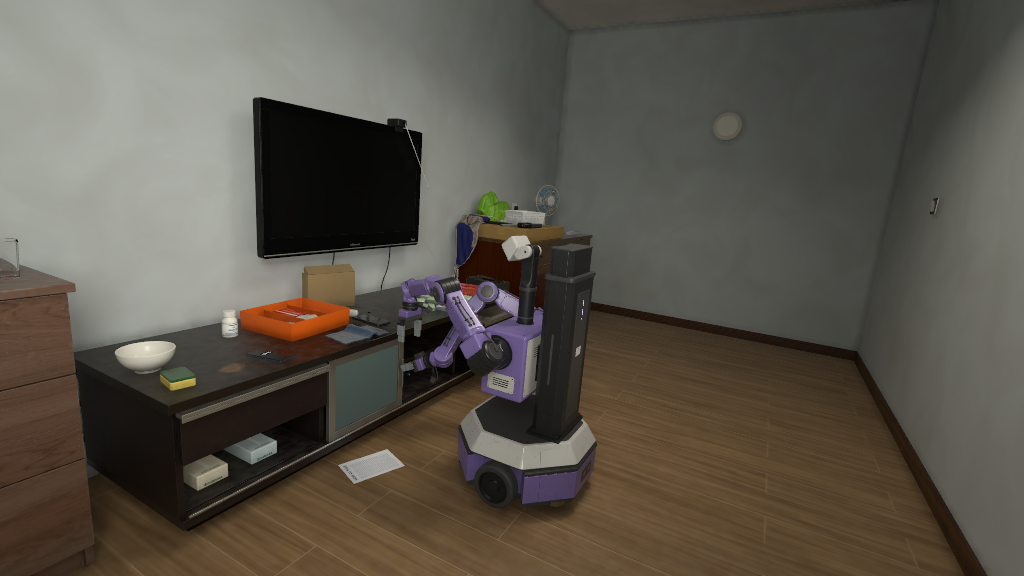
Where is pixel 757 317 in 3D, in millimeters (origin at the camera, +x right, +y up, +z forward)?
(2078, -250, 4060)

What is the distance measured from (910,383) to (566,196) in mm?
3062

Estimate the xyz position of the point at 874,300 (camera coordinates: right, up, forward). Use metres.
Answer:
(2.650, -0.091, 3.506)

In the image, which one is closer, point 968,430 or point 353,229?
point 968,430

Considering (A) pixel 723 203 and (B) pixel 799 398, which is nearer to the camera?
(B) pixel 799 398

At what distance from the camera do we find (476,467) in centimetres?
175.3

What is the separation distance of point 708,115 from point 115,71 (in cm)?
390.4

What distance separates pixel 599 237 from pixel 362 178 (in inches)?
107.34

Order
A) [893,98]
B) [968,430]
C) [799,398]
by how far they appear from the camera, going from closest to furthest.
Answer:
[968,430]
[799,398]
[893,98]

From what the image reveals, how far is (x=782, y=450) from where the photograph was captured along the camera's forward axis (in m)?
2.268

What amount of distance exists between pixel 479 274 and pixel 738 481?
78.71 inches

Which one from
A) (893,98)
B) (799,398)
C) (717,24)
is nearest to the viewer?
(799,398)

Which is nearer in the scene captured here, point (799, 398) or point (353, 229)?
point (353, 229)

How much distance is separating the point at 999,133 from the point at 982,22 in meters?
0.877

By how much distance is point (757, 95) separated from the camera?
12.579ft

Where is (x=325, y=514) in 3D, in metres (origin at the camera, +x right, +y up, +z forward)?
(-0.621, -0.755, 1.598)

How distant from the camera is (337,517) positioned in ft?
5.211

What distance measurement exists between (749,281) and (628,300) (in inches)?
41.35

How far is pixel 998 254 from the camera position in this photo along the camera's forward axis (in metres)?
1.754

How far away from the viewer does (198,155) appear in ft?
5.997

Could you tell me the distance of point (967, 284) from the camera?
1.971m

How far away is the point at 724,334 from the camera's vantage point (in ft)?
13.755

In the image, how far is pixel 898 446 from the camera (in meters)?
2.390
